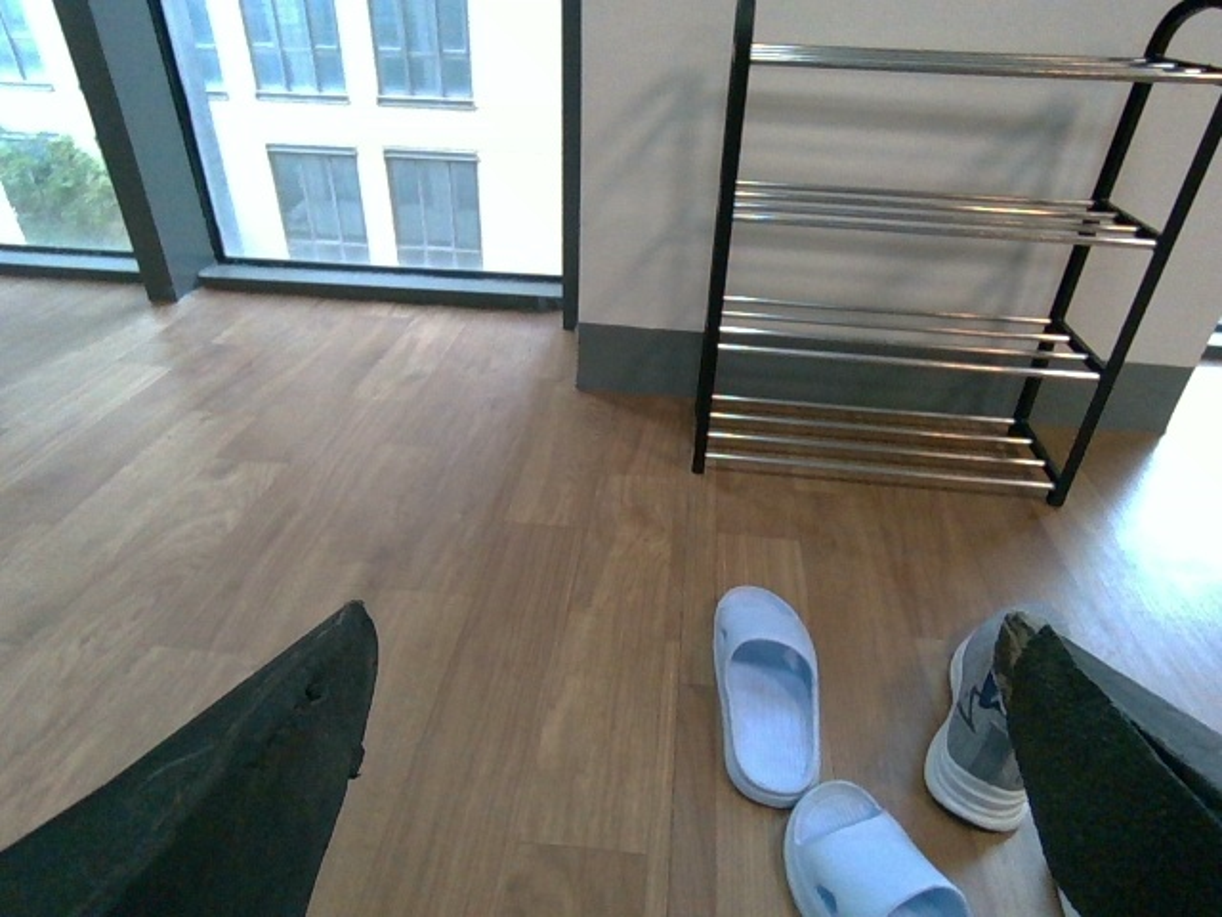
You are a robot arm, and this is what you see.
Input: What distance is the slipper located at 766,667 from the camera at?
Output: 0.717 metres
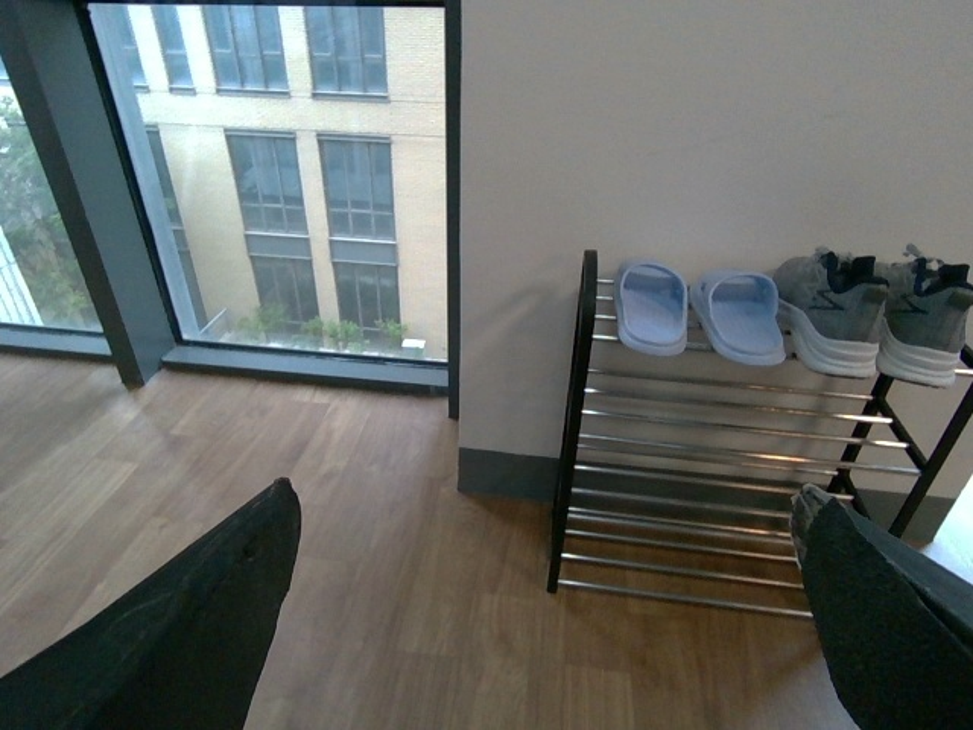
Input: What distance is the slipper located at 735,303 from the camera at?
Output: 0.777 metres
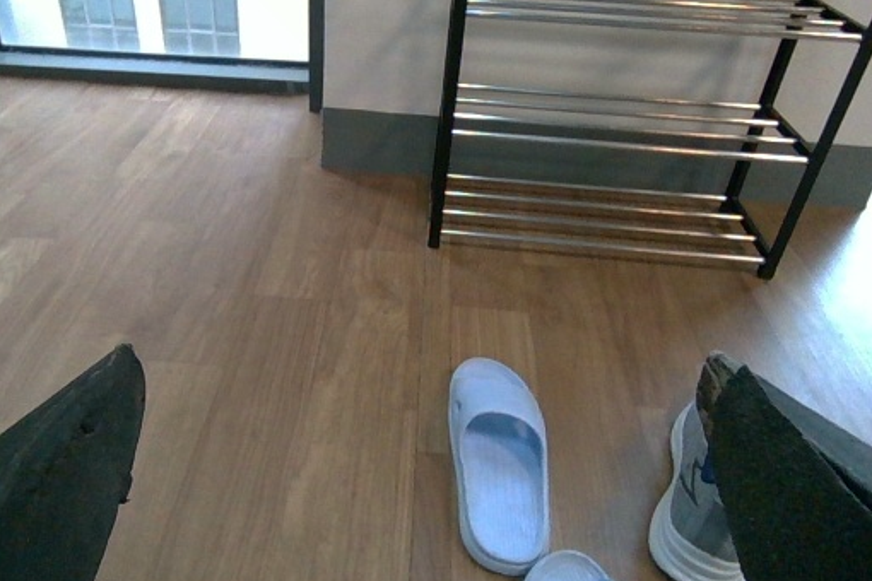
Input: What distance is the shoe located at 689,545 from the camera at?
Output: 0.569 metres
